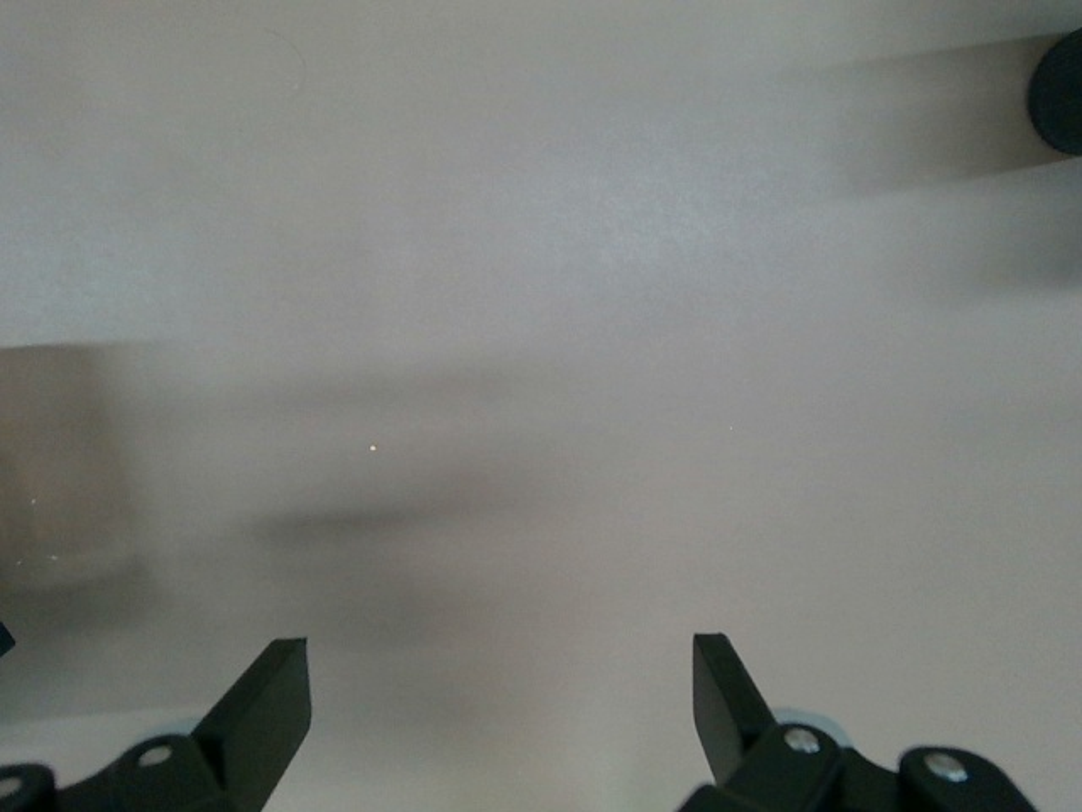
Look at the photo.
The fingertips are 405 millimeters off the table.
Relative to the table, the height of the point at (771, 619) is 0 millimeters.
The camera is 555 millimeters above the table.
